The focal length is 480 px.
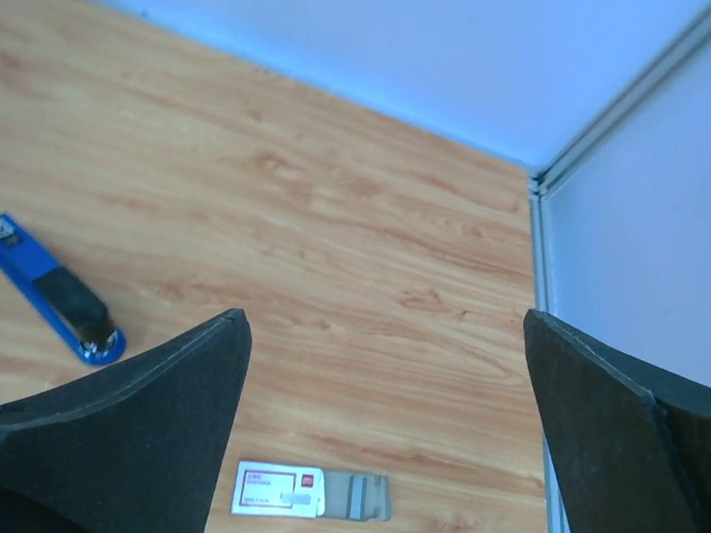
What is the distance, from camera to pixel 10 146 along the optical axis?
0.48m

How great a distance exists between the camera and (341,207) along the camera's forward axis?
575 mm

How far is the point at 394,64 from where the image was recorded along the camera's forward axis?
0.62 meters

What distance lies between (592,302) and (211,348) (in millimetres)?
557

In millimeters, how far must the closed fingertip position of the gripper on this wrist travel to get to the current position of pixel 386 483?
337

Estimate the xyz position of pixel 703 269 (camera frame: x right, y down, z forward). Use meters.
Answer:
(0.336, 0.003, 0.433)

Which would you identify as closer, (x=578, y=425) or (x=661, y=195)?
(x=578, y=425)

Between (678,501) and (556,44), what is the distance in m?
0.61

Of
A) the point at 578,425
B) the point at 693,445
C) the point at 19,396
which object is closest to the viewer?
the point at 693,445

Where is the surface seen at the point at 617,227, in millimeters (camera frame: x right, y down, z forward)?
(324, -49, 565)

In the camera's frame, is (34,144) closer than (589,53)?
Yes

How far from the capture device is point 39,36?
1.812 feet

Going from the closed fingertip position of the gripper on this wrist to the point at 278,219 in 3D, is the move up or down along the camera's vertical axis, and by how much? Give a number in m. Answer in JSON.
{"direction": "up", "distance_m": 0.070}

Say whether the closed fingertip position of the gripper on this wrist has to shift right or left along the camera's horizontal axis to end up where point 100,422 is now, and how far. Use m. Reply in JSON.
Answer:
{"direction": "left", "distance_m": 0.044}

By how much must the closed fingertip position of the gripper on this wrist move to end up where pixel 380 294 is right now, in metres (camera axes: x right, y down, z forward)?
(0.024, 0.014, 0.383)

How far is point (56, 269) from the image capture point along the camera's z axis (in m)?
0.39

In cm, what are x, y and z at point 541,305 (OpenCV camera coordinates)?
(24.6, 5.2, 61.3)

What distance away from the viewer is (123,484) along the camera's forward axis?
0.08 metres

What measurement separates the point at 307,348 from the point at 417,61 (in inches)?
15.56

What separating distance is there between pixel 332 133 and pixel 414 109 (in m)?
0.14

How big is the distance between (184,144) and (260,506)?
0.38 meters

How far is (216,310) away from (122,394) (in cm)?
39.4

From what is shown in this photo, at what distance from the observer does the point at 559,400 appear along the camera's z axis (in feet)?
0.38

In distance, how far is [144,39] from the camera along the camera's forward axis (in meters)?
0.60

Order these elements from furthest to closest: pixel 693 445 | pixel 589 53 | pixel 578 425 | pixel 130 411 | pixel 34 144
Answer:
pixel 589 53 → pixel 34 144 → pixel 578 425 → pixel 130 411 → pixel 693 445

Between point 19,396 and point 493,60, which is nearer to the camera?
point 19,396

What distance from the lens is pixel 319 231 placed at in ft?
1.79
